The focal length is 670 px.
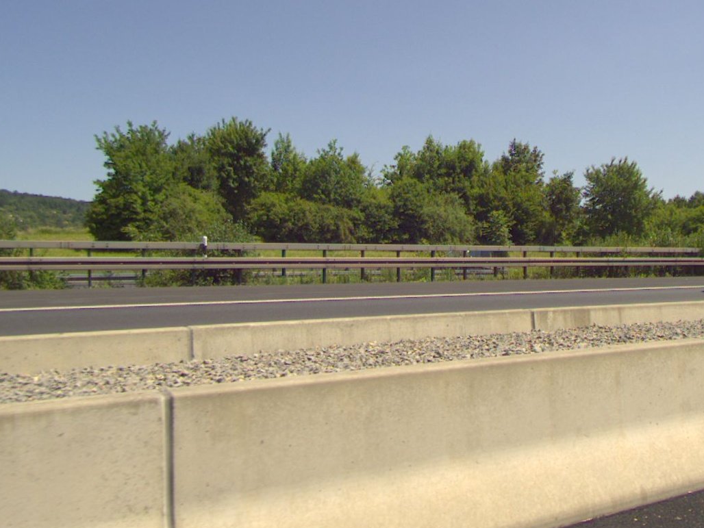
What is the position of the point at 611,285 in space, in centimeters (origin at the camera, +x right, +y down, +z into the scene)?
(735, 58, 1878)

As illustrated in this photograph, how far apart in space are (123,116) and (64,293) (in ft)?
100

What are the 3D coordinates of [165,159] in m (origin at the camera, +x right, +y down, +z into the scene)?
(-11.44, -6.16, 41.73)

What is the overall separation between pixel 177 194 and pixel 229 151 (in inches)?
464

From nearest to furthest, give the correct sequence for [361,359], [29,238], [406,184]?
[361,359], [29,238], [406,184]

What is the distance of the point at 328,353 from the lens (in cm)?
516

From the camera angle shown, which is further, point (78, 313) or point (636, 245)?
point (636, 245)

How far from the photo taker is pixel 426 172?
53280 millimetres

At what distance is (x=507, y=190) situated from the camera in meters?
51.4

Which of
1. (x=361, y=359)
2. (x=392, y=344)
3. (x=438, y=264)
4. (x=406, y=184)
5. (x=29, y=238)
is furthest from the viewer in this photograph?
(x=406, y=184)

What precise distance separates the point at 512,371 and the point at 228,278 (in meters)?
16.5

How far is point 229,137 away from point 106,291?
38.4 m

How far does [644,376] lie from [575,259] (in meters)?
22.2

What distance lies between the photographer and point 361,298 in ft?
47.8

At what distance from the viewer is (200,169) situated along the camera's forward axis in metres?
48.8

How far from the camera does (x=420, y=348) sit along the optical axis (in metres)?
5.19

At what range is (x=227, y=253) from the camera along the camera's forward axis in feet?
62.7

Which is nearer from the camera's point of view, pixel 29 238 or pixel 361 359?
pixel 361 359

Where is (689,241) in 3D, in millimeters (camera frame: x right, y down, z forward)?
(14634, -951, 28577)

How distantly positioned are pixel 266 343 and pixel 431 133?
4932 centimetres

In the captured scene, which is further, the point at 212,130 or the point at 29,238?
the point at 212,130

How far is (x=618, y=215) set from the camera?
55396 mm

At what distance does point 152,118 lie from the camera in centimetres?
4278
